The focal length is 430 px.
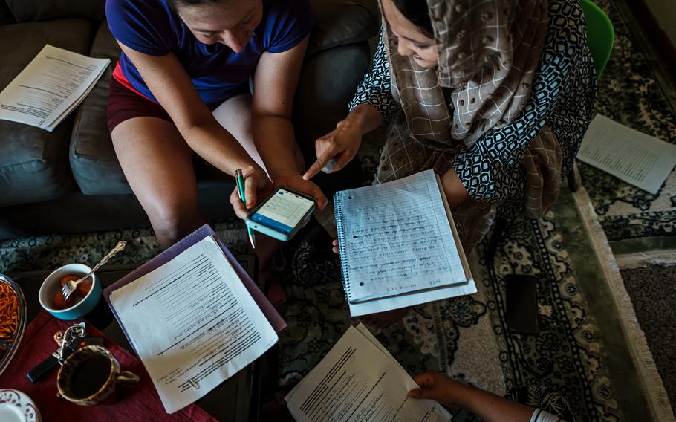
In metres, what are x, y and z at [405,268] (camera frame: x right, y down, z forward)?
(0.14, 0.12, 0.92)

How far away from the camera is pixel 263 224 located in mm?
882

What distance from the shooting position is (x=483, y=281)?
4.82 ft

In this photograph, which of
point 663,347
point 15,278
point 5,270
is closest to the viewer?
point 15,278

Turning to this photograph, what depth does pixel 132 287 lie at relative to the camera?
93cm

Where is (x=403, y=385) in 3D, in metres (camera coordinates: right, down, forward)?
(0.16, 0.43, 1.07)

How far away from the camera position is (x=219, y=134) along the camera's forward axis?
1157 millimetres

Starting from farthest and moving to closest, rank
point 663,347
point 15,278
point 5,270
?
point 5,270
point 663,347
point 15,278

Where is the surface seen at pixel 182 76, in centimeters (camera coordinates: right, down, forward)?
(-41, -35, 114)

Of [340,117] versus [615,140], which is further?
[615,140]

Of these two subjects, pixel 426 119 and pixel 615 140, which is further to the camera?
pixel 615 140

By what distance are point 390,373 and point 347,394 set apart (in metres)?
0.12

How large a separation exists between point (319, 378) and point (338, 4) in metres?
1.04

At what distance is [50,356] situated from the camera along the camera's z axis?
843mm

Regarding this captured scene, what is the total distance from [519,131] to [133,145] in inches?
39.7

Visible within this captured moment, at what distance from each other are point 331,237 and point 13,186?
997mm

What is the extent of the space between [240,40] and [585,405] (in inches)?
53.2

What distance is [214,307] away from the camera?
889 millimetres

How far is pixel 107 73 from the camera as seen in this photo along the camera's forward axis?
147 cm

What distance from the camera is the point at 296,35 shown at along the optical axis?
116 centimetres

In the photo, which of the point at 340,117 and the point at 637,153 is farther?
the point at 637,153

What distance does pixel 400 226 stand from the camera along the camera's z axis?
976 mm

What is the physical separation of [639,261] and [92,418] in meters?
1.64
